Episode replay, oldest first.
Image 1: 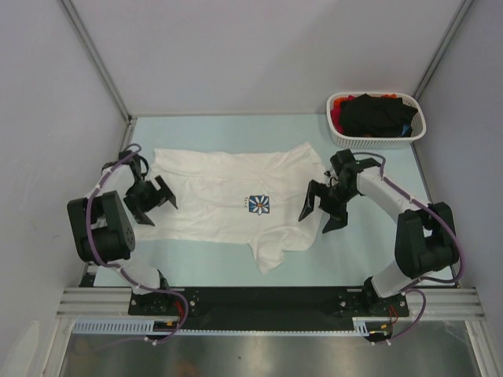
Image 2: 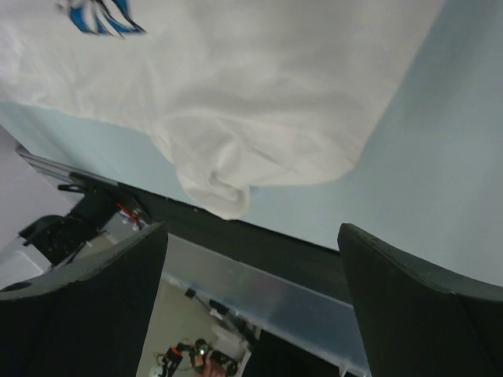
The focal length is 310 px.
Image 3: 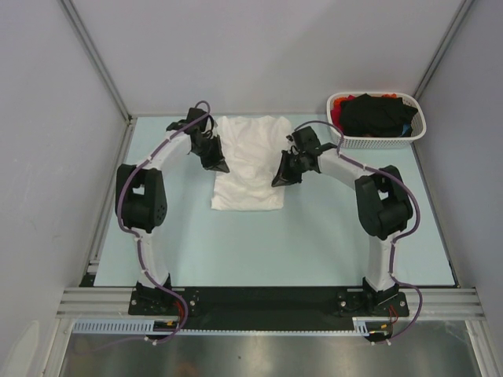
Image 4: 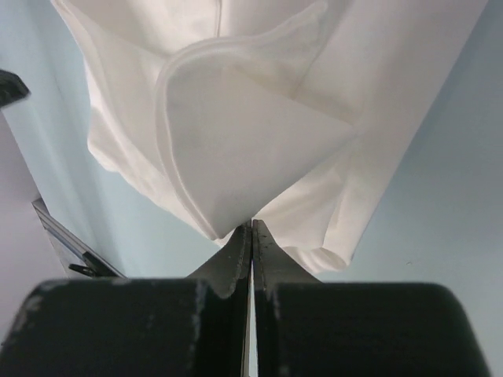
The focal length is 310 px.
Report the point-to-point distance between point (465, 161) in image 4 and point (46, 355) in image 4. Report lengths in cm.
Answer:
Going straight from point (465, 161) in image 4 to point (46, 355) in image 4 covers 16.3 cm.
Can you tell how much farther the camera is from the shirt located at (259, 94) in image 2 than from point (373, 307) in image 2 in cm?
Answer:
Along the depth axis, the shirt located at (259, 94) in image 2 lies beyond point (373, 307) in image 2 by 10.7 cm.
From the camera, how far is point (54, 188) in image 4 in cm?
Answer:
From where the picture was taken, point (54, 188) in image 4 is about 53.8 cm away.
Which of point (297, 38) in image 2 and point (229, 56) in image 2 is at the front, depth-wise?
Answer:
Comparing point (297, 38) in image 2 with point (229, 56) in image 2, the nearer to the camera is point (297, 38) in image 2.
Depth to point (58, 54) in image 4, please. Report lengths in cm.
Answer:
The range from the camera to point (58, 54) in image 4 is 31.8 cm.
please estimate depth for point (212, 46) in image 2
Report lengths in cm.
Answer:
The range from the camera to point (212, 46) in image 2 is 19.9 cm.
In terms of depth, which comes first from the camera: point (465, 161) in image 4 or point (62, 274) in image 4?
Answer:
Between point (465, 161) in image 4 and point (62, 274) in image 4, the one more in the foreground is point (465, 161) in image 4.
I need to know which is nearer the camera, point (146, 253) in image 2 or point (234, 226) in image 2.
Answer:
In the comparison between point (146, 253) in image 2 and point (234, 226) in image 2, the closer to the camera is point (146, 253) in image 2.
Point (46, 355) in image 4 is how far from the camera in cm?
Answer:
The z-distance from the camera to point (46, 355) in image 4 is 3.0 cm.
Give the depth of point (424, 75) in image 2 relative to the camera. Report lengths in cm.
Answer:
Point (424, 75) in image 2 sits 15.3 cm from the camera.
